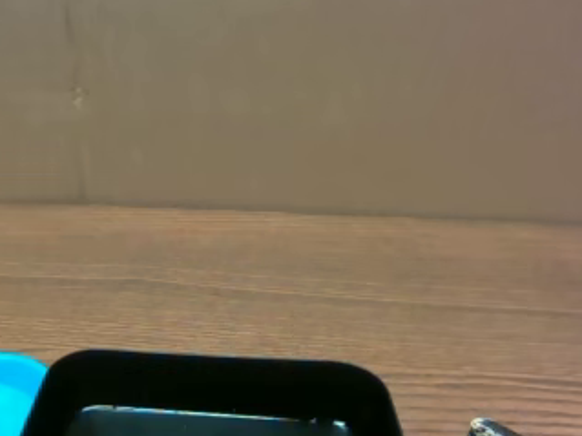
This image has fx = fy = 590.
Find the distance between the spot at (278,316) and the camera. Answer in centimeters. about 46.3 cm
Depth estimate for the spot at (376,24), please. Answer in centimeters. about 57.7 cm
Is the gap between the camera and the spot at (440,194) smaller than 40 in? yes
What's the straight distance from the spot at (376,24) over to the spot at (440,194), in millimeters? about 190 mm
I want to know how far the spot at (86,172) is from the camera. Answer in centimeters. about 61.3 cm
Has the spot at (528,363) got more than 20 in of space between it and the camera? no
